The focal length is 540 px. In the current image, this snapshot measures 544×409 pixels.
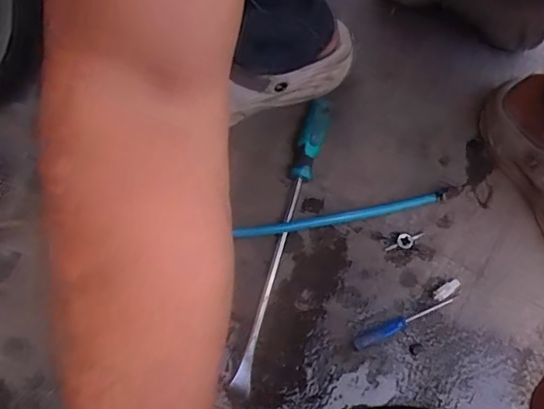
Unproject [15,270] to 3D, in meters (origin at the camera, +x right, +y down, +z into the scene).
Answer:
(-0.301, 0.080, 0.658)

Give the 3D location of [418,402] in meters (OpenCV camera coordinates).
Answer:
(0.159, 0.214, 0.558)

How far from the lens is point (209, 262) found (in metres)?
0.280

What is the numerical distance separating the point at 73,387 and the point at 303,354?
36.1cm

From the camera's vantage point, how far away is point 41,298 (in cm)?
64.7

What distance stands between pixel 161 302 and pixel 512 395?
46.6 cm

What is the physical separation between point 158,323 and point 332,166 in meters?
0.449

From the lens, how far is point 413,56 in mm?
717

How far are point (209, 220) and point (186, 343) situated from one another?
0.208 feet

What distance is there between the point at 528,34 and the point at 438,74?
0.115 metres

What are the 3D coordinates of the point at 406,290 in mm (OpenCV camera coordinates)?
(158, 100, 610)

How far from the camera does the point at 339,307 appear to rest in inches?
24.00

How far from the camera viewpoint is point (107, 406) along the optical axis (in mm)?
259

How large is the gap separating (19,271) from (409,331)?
0.464 m

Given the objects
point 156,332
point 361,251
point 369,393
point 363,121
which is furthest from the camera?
point 363,121

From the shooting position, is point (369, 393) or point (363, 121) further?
point (363, 121)

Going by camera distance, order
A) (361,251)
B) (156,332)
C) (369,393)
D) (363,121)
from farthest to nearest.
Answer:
1. (363,121)
2. (361,251)
3. (369,393)
4. (156,332)

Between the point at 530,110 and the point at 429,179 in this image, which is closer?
the point at 530,110

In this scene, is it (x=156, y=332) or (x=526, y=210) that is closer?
(x=156, y=332)

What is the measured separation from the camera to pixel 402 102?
2.307 ft

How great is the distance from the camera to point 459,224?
63.7cm

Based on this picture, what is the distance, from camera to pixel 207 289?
0.910ft

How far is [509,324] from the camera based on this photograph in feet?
1.924
